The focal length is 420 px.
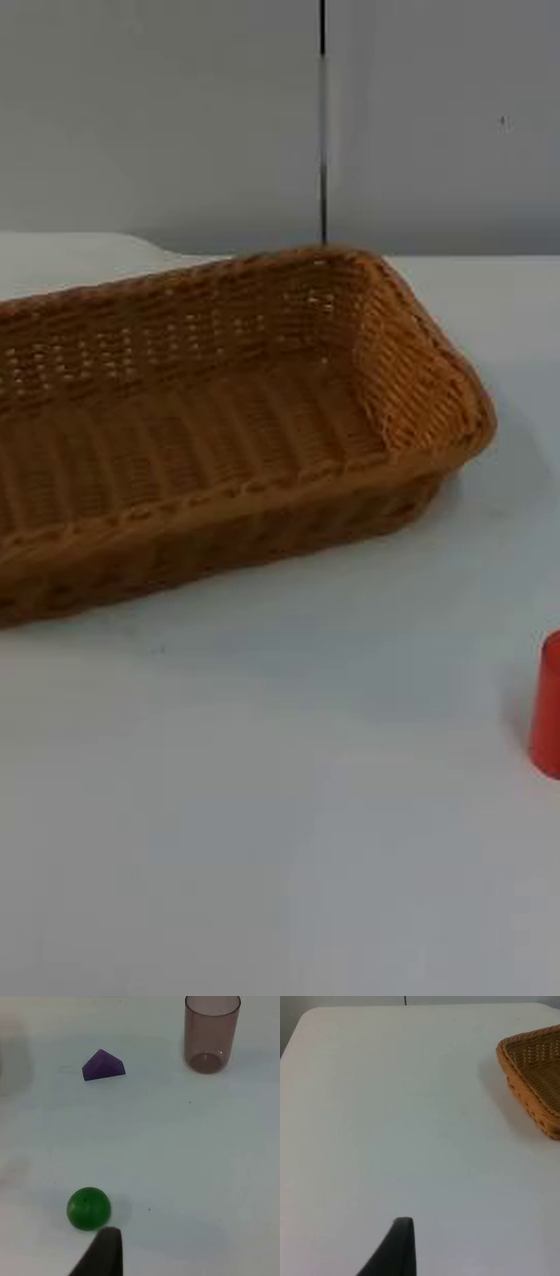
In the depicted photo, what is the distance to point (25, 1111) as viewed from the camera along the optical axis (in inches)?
21.72

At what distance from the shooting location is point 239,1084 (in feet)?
1.86

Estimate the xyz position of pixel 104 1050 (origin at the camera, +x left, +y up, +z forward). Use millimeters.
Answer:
(50, 119, 585)

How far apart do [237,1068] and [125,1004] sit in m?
0.23

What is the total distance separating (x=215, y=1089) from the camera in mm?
562

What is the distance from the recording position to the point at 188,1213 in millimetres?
440

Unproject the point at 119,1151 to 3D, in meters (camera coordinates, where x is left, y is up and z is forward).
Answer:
(0.025, -0.019, 0.500)

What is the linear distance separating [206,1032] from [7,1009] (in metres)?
0.36

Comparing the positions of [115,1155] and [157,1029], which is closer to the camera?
[115,1155]

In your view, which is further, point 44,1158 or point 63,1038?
point 63,1038

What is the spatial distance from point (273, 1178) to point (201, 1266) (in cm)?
13.4

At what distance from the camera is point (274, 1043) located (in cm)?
62.0

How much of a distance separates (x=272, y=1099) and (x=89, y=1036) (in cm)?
29.1

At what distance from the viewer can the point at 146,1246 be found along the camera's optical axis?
0.42 metres

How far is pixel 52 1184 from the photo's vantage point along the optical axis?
473 mm

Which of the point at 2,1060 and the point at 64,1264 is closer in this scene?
the point at 64,1264

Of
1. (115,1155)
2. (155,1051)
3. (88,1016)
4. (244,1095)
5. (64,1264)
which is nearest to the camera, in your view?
(64,1264)

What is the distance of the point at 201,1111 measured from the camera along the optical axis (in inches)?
21.12

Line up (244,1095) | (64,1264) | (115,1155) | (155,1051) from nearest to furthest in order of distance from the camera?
1. (64,1264)
2. (115,1155)
3. (244,1095)
4. (155,1051)

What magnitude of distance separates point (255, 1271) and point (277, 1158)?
0.14 m

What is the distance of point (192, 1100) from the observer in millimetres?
551

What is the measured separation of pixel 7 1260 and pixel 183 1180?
0.660ft

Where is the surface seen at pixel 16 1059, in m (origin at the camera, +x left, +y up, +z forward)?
(0.181, 0.112, 0.623)
